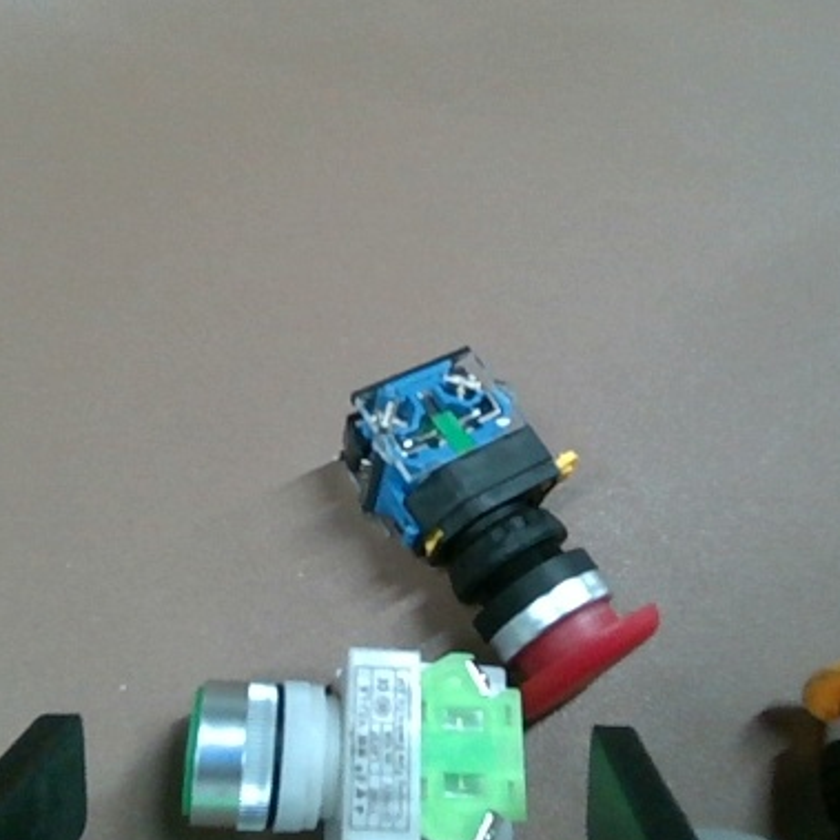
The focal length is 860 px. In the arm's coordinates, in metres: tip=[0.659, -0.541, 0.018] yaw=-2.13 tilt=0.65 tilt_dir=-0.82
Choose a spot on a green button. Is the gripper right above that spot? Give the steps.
Green button: at (393, 752)
Spot straight below the gripper: (338, 777)
Gap right in the picture ≈ 0.008 m
Gap up in the picture ≈ 0.002 m
Picture right, in the arm's axes = (cos(yaw), sin(yaw)) = (cos(-2.13), sin(-2.13)) = (-0.531, -0.848)
Picture up, in the arm's axes = (-sin(yaw), cos(yaw)) = (0.848, -0.531)
Move = gap right × picture right + gap up × picture up = 0.008 × (-0.531, -0.848) + 0.002 × (0.848, -0.531) = (-0.003, -0.008) m
Target = tip + move = (0.659, -0.541) + (-0.003, -0.008) = (0.656, -0.549) m
Length of the move = √((-0.003)² + (-0.008)²) = 0.009 m
Lined up (within 0.02 m)? 0.009 < 0.02, so yes
